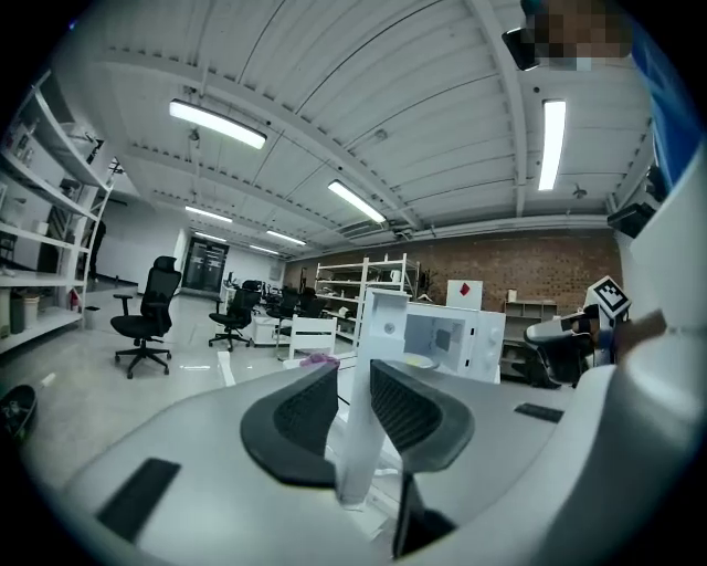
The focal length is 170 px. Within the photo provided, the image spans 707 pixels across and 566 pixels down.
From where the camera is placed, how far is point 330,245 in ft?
17.692

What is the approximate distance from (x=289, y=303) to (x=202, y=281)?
3.486 meters

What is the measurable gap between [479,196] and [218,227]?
681.8 centimetres

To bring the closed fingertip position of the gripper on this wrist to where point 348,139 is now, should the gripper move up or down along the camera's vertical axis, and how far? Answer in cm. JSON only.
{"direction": "up", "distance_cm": 180.7}

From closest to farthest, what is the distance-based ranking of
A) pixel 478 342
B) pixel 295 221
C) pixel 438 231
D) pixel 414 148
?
pixel 478 342
pixel 414 148
pixel 438 231
pixel 295 221

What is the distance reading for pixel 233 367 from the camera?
1.638 metres

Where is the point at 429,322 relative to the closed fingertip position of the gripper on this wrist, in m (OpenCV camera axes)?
(0.314, 0.118, 0.569)

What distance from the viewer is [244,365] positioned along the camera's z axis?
1780 mm

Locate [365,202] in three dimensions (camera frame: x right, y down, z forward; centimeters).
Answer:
(16.3, -123.6, 244.4)

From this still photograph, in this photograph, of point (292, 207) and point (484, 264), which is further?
point (292, 207)

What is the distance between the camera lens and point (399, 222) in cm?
357.9

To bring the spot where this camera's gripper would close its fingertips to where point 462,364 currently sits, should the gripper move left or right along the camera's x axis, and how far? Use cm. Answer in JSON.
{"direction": "right", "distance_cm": 32.6}

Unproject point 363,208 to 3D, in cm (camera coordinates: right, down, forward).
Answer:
(15.3, -120.6, 258.1)

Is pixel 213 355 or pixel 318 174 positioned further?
pixel 318 174

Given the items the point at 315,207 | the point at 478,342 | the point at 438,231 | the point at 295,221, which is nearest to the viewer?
the point at 478,342

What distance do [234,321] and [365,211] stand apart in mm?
2742

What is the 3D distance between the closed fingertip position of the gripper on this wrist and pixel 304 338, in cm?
117.4

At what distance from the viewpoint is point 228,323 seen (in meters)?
2.141

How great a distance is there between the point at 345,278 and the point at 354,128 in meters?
3.682

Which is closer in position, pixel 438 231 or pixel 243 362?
pixel 243 362

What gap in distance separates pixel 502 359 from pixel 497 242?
201.2 cm

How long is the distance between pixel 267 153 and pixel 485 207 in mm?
3660

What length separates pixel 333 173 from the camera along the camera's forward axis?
233.6cm

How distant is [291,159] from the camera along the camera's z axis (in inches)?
81.97

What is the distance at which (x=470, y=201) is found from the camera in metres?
2.391

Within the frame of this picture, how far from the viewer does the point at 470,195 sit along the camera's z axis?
223.8 cm

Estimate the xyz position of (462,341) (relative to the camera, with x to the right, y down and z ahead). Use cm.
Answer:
(33.5, 18.2, 45.5)
